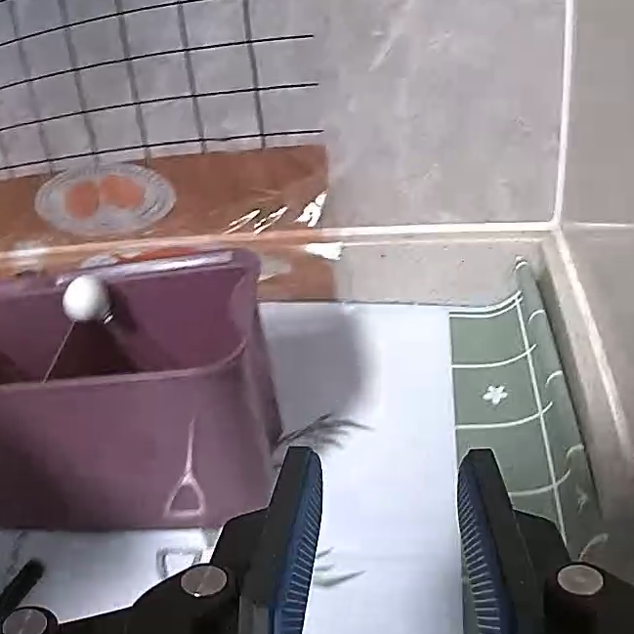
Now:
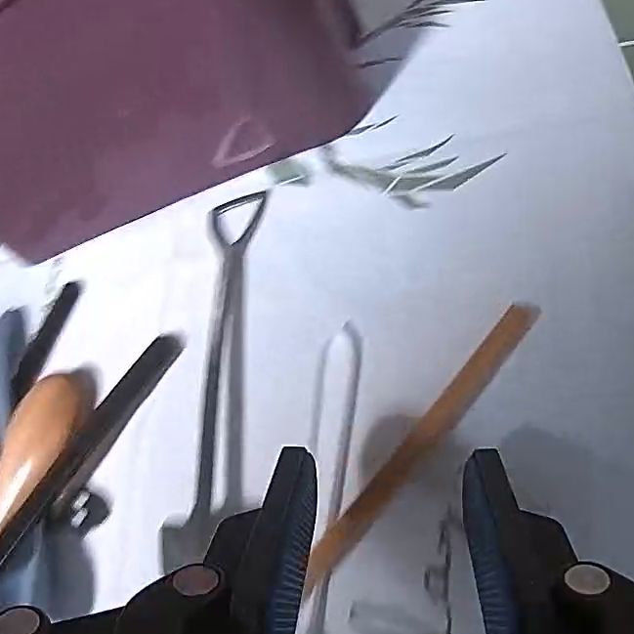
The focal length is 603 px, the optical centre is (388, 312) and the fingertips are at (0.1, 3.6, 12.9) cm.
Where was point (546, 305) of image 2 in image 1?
out of view
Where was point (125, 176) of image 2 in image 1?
[89, 496]
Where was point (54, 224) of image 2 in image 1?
[21, 504]
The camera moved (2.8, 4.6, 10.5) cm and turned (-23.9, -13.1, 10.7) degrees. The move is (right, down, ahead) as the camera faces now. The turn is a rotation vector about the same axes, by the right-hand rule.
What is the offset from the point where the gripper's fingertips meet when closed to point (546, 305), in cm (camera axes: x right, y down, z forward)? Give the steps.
In image 1: out of view, so can't triangulate
Estimated depth ≈ 14.7 cm
Right of the camera = (x − centre x) × depth ÷ focal length = (546 − 388) × 14.7 ÷ 603 = 3.9 cm
Down from the camera = (y − centre y) × depth ÷ focal length = (305 − 312) × 14.7 ÷ 603 = -0.2 cm
From the fingertips = (right, down, depth) − fingertips = (3.9, -0.2, 14.7) − (0.1, 3.6, 12.9) = (3.8, -3.8, 1.8) cm
Between the fingers? no
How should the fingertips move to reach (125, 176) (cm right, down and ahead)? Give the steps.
In image 1: (89, 496)
Lens distortion: too large to triangulate
Estimated depth ≈ 20.4 cm
Right of the camera ≈ -9.8 cm
Down from the camera ≈ -5.0 cm
From the fingertips = (right, down, depth) − fingertips = (-9.8, -5.0, 20.4) − (0.1, 3.6, 12.9) = (-9.9, -8.6, 7.5) cm
Between the fingers? no
